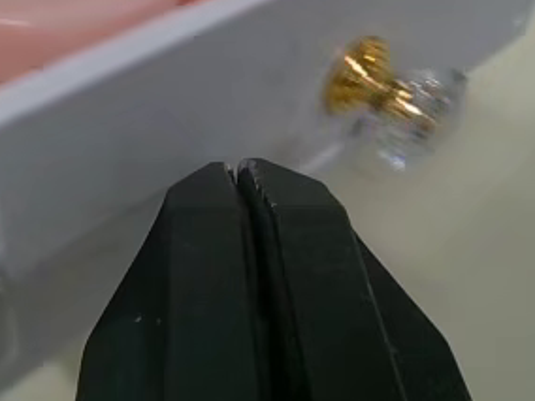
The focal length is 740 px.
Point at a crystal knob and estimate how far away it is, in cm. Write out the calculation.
Position in the image: (409, 112)
Edges: (331, 79), (447, 129)
Size in the image = √((447 − 331)² + (129 − 79)²) = 126 px
Real size ≈ 1.9 cm
Depth = focal length × real size ÷ size in the image = 740 × 1.9 ÷ 126 = 11.2 cm
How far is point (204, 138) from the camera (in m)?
0.093
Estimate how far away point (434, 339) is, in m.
0.064
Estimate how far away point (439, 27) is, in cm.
12.8
